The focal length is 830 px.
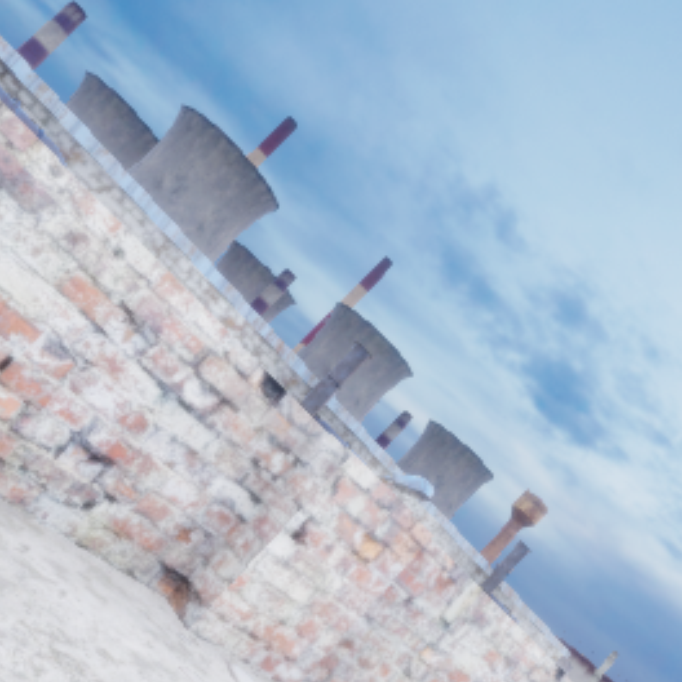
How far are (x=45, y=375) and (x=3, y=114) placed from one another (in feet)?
2.19

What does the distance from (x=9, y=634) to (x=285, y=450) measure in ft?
4.34

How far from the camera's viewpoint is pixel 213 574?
109 inches

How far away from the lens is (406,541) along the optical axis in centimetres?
306

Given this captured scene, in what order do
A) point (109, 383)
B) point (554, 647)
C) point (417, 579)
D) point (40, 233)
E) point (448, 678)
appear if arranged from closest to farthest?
point (40, 233)
point (109, 383)
point (417, 579)
point (448, 678)
point (554, 647)

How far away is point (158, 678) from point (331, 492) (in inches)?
35.7

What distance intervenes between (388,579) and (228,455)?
0.82 m

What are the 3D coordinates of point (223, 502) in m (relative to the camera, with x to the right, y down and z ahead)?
(-0.39, 0.57, 2.83)

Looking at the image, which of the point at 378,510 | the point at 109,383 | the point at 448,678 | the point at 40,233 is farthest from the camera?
the point at 448,678

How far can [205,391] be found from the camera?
105 inches

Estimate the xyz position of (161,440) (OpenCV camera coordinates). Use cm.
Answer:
(-55, 33, 264)

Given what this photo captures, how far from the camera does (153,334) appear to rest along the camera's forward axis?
8.27 feet

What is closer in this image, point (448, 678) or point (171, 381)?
point (171, 381)

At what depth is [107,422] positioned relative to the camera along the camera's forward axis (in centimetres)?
253

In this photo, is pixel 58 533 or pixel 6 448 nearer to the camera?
pixel 6 448

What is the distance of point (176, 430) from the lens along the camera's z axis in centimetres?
265

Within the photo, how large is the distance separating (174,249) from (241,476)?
2119cm

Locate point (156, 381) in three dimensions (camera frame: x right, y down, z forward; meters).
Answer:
(-0.54, 0.15, 2.57)

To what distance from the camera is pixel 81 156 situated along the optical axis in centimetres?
2163

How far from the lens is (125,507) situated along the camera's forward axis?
265 cm

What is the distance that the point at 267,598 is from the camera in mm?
2795

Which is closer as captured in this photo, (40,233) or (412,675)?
(40,233)

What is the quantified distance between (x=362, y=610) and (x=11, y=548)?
4.57ft
